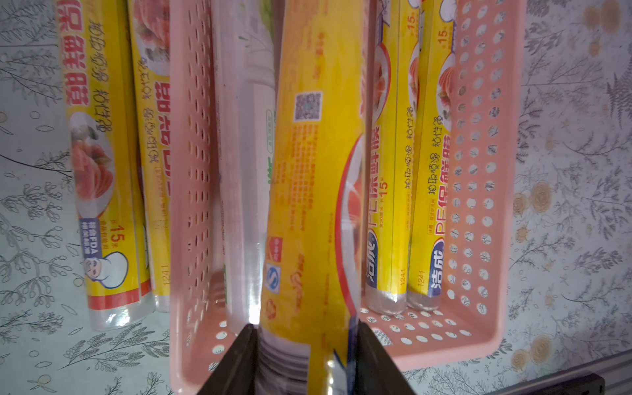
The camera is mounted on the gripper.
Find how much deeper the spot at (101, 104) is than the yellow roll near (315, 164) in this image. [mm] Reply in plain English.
Taking the yellow roll near (315, 164) as the reference, the spot at (101, 104) is farther away by 71 millimeters.

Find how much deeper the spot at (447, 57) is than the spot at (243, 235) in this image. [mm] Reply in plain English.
Taking the spot at (243, 235) as the reference, the spot at (447, 57) is farther away by 35 millimeters.

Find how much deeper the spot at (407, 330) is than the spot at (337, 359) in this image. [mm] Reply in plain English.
Taking the spot at (337, 359) as the reference, the spot at (407, 330) is farther away by 117 millimeters.

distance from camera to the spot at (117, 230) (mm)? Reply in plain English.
The camera sees the spot at (117, 230) at a depth of 160 millimeters.

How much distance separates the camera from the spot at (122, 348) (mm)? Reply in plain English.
The depth of the spot at (122, 348) is 195 millimeters.

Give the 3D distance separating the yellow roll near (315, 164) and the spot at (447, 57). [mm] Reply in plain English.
A straight line from the yellow roll near (315, 164) to the spot at (447, 57) would be 211 millimeters long.

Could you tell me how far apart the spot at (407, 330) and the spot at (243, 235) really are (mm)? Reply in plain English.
The direct distance between the spot at (407, 330) and the spot at (243, 235) works out to 161 millimeters.

